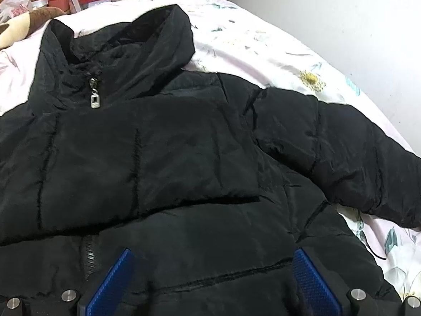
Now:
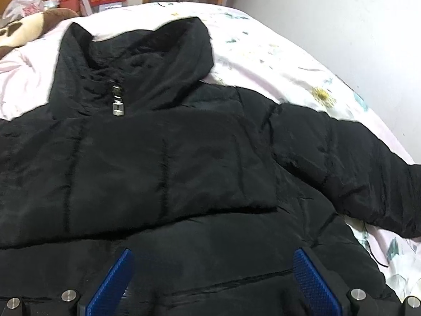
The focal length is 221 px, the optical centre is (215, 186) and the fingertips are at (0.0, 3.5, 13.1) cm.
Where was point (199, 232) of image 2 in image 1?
[173, 225]
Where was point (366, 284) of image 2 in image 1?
[363, 281]
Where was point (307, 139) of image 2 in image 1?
[293, 123]
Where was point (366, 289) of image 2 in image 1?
[366, 288]
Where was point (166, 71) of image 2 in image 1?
[145, 60]
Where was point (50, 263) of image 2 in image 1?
[28, 260]
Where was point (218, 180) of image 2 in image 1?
[192, 168]
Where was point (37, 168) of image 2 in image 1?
[13, 165]
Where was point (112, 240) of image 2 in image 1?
[83, 235]
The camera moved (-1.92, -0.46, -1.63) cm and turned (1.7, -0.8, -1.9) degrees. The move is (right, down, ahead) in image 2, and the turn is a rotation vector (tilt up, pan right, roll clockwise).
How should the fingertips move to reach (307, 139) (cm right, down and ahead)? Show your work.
Same point in image 1: (293, 123)
Lens distortion: small
Corrected for the turn = (293, 123) rotated by (-1.7, 0.8, 1.9) degrees = (298, 132)
Disparity in x = 298 − 307 = -9 px, too small to triangulate
Estimated depth ≈ 26.6 cm
Right of the camera ≈ 11.9 cm
Down from the camera ≈ -6.2 cm
From the fingertips = (right, down, depth) − fingertips = (11.9, -6.2, 26.6) − (0.0, 3.5, 13.1) = (11.9, -9.7, 13.5) cm
Between the fingers? no
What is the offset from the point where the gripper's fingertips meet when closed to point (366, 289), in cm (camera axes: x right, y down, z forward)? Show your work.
Same point in image 1: (366, 288)
Lens distortion: too large to triangulate
Estimated depth ≈ 16.2 cm
Right of the camera ≈ 14.8 cm
Down from the camera ≈ 10.0 cm
From the fingertips = (right, down, depth) − fingertips = (14.8, 10.0, 16.2) − (0.0, 3.5, 13.1) = (14.8, 6.5, 3.1) cm
Between the fingers? no
